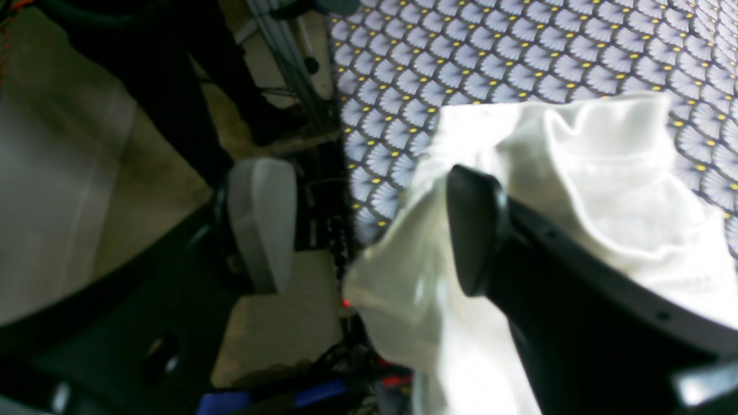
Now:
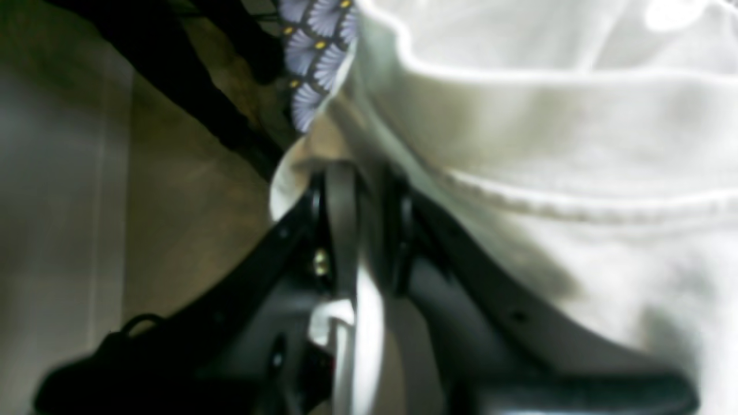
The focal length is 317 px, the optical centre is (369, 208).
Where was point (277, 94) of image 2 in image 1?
[272, 156]
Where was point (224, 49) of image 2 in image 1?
[226, 112]
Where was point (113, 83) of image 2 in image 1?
[110, 130]
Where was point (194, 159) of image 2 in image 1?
[180, 208]
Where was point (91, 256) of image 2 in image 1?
[51, 299]
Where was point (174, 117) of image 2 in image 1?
[166, 167]
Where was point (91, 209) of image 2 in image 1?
[62, 250]
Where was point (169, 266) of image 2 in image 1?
hidden
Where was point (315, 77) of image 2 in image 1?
[367, 163]
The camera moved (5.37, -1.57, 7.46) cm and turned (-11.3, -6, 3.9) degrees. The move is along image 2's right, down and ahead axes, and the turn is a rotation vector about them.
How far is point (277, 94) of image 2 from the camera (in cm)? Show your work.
Same point in image 1: (272, 156)
Lens distortion: small
Without the rotation = (272, 156) rotated by (11.3, 6, -3.9) degrees = (298, 97)
Disparity in x = 298 - 277 = 21 px
Pixels from centre = 298 - 369 = -71 px
Depth = (focal length * move right - pixels from centre * move ahead) / disparity = (317 * 5.37 - (-71) * 7.46) / 21 = (1702.29 - (-529.66)) / 21 = 2231.95 / 21 = 106.3 cm
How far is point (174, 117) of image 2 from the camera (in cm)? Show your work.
Same point in image 1: (166, 167)
Lens distortion: small
Without the rotation = (166, 167) rotated by (11.3, 6, -3.9) degrees = (199, 118)
Disparity in x = 199 - 174 = 25 px
Pixels from centre = 199 - 369 = -170 px
Depth = (focal length * move right - pixels from centre * move ahead) / disparity = (317 * 5.37 - (-170) * 7.46) / 25 = (1702.29 - (-1268.2)) / 25 = 2970.49 / 25 = 118.8 cm
